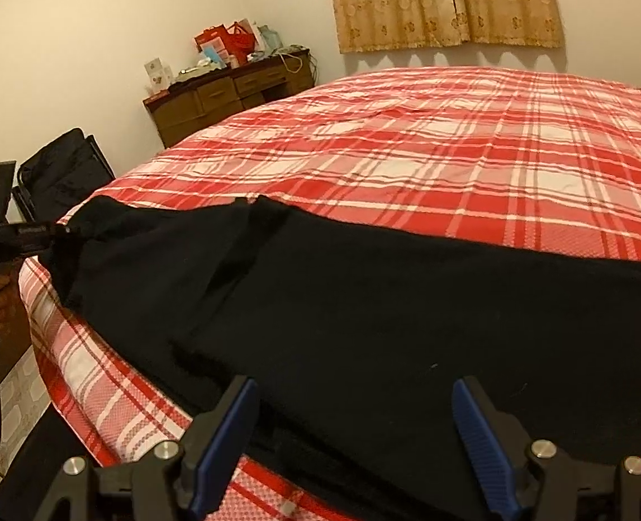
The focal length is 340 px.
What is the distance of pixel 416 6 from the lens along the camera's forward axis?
1.710 meters

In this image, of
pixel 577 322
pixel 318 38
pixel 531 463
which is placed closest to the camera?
pixel 531 463

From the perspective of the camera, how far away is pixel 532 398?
10.2 centimetres

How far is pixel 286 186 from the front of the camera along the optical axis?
347 millimetres

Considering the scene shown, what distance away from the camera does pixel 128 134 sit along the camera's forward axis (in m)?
1.928

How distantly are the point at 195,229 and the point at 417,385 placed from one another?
24.2 centimetres

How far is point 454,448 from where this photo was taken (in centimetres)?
9.8

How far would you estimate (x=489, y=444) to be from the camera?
0.071m

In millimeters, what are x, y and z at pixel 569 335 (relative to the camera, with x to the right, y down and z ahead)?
(105, 30, 114)

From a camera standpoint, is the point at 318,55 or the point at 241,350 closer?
the point at 241,350

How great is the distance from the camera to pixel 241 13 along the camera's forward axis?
7.691 feet

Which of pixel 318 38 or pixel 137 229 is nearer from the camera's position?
pixel 137 229

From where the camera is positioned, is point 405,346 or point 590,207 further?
point 590,207

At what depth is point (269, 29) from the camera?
235.8 centimetres

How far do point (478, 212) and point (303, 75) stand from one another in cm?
259.3

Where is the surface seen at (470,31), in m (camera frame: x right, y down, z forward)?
(0.875, -1.452, 1.626)

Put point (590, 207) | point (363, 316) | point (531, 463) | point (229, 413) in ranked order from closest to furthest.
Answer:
point (531, 463) → point (229, 413) → point (363, 316) → point (590, 207)

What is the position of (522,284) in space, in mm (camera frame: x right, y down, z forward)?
(97, 10, 144)

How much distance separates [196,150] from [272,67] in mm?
1922

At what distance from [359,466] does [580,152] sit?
38.6 cm

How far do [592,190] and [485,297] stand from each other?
191mm

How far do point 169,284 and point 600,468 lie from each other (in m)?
0.273

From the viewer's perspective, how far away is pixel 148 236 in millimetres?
320
